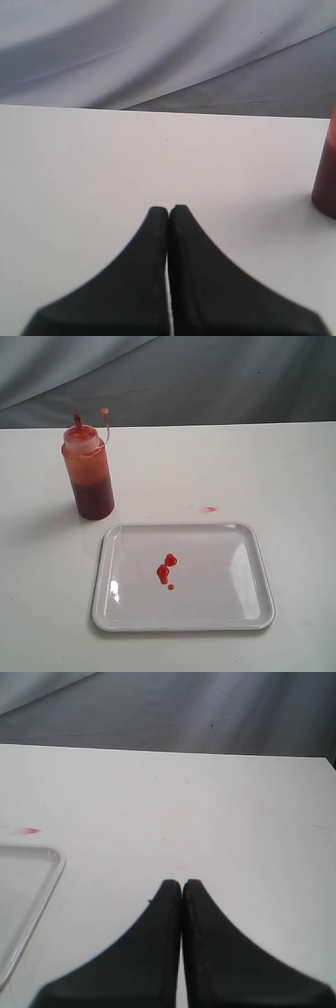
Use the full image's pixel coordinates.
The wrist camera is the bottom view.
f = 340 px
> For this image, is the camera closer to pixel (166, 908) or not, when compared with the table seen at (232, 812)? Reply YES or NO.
YES.
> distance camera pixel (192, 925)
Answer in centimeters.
It's about 8.7 cm away.
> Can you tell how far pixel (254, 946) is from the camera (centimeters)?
It's 7.5 cm away.
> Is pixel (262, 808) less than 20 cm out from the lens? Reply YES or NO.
NO.
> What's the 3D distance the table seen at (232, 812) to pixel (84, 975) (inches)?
Straight line: 18.1 in.
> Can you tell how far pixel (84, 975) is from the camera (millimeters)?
That's 62 mm.
